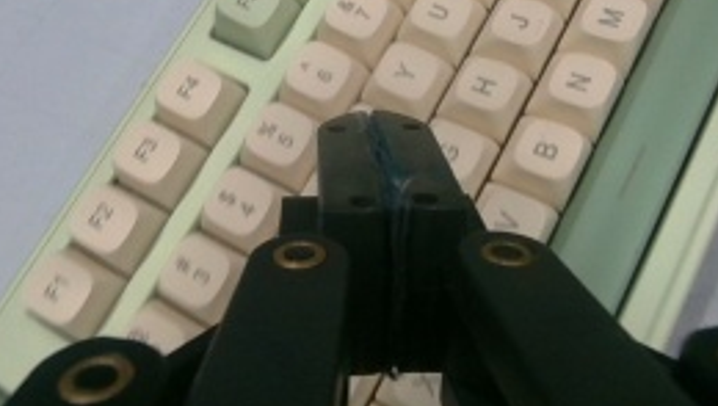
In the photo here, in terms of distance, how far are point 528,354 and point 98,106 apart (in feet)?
0.59

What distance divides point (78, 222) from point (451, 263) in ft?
0.32

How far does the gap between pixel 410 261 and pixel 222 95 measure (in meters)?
0.08

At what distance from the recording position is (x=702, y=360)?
0.06 metres

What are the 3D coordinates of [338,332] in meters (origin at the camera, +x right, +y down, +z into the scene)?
(-0.002, 0.014, 0.065)

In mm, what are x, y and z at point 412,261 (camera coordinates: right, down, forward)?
(8, 8, 87)

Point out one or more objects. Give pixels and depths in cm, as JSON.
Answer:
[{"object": "keyboard", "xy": [526, 51], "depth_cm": 14.4}]

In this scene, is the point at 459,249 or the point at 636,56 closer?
the point at 459,249

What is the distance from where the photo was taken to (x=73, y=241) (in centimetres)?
14.0

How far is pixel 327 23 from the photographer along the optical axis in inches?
5.91

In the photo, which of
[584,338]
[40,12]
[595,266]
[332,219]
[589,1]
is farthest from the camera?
[40,12]

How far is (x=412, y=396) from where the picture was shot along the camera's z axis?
122mm

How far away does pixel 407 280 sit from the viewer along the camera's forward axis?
8.8cm

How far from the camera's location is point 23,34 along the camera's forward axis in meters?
0.22

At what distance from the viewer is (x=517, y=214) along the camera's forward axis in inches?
5.15

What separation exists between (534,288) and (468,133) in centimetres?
7.0

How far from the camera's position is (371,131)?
0.373 ft

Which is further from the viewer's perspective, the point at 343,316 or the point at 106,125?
the point at 106,125
